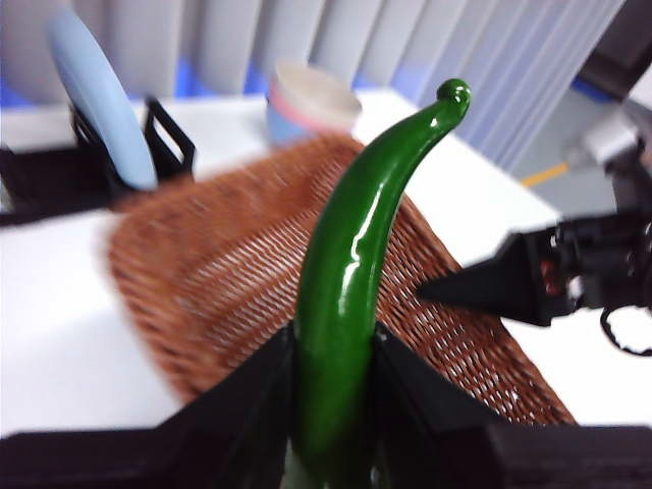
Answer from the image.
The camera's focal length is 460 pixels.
Checking the basket at (235, 276) against the glossy green cucumber at (362, 265), the farther from the camera turns out to be the basket.
Straight-line distance, the basket at (235, 276) to the surface at (422, 453): 0.301m.
The glossy green cucumber at (362, 265) lies at a distance from the surface at (380, 173) of about 0.026m.
From the lens, the surface at (380, 173) is about 0.122m away.
